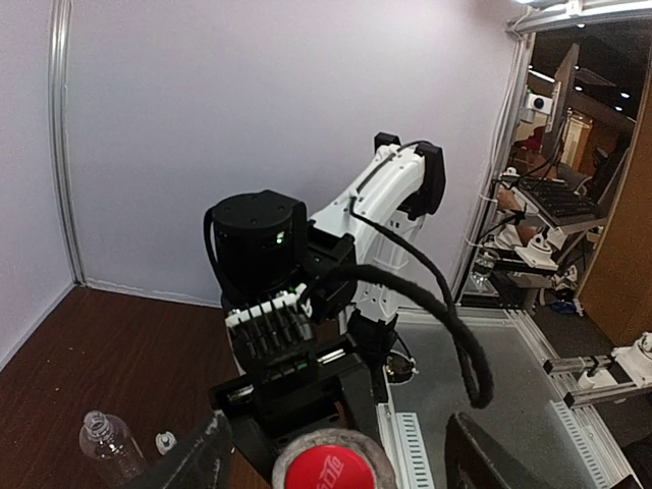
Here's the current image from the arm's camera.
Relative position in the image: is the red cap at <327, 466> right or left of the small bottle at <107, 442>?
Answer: right
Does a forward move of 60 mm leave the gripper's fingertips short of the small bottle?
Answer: yep
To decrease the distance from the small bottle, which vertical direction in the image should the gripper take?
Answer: down
